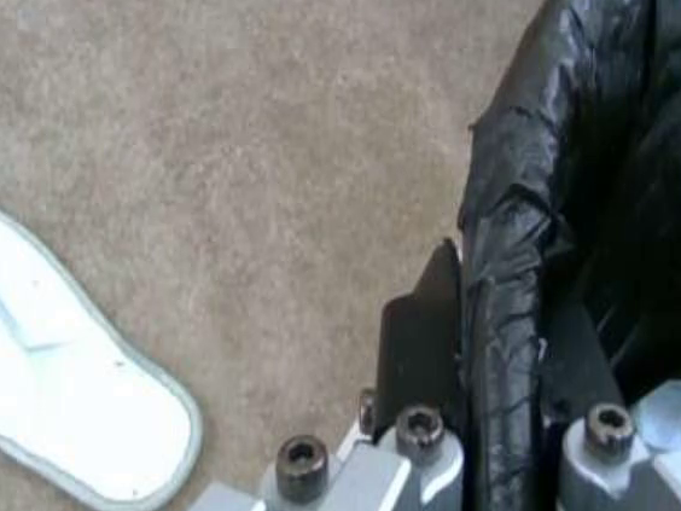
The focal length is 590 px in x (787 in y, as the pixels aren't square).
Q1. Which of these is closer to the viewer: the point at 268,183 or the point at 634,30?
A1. The point at 634,30

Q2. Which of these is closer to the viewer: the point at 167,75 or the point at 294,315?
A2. The point at 294,315

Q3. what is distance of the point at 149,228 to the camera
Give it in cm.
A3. About 54 centimetres

